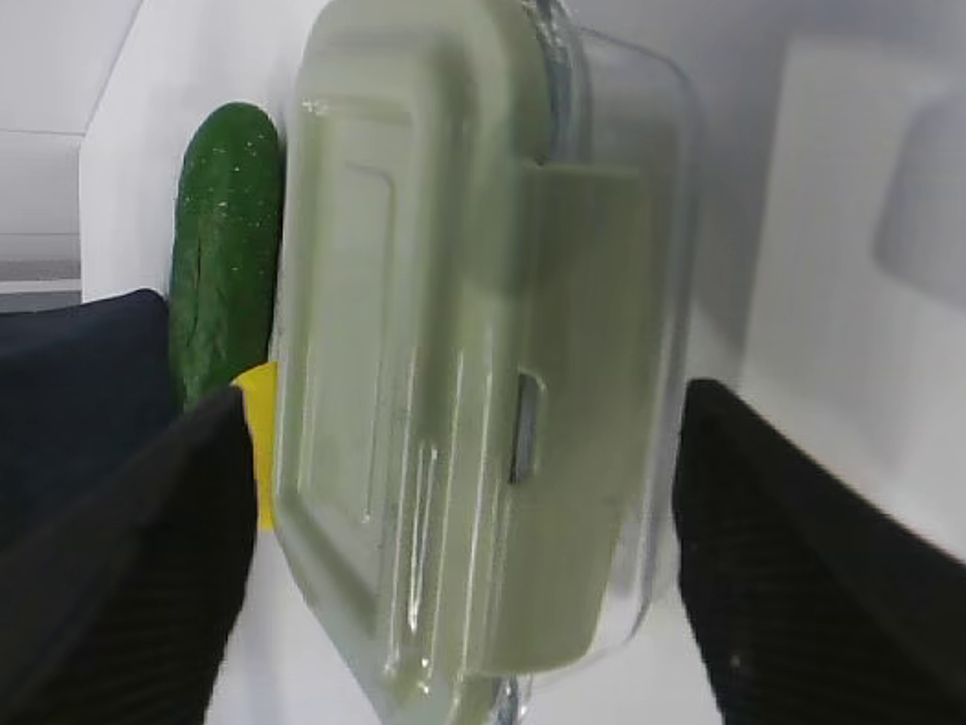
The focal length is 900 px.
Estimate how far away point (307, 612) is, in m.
0.373
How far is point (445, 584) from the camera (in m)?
0.152
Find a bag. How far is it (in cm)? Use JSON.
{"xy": [6, 435], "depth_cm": 44.1}
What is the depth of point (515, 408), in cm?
14.4
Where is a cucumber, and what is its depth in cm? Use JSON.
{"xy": [226, 261], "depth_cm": 38.6}
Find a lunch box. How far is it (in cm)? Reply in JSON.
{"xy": [463, 307], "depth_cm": 14.6}
